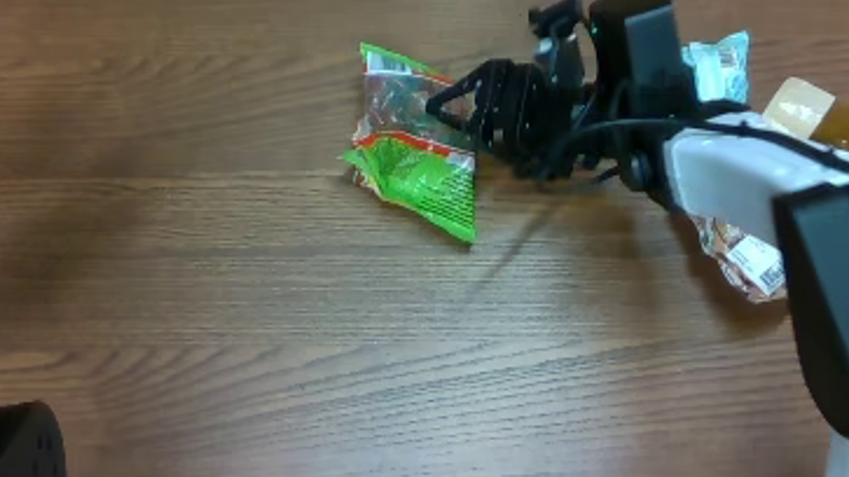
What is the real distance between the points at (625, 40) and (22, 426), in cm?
48.7
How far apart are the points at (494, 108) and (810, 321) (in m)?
0.356
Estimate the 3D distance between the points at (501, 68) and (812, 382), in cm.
37.5
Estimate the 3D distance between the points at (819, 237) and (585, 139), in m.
0.324
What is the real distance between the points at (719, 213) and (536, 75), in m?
0.225
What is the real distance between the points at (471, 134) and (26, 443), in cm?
46.0
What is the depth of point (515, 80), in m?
0.836
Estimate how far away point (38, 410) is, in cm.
49.7
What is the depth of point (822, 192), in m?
0.519
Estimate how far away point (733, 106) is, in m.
0.723
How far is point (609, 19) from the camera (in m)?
0.766
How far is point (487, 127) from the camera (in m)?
0.839
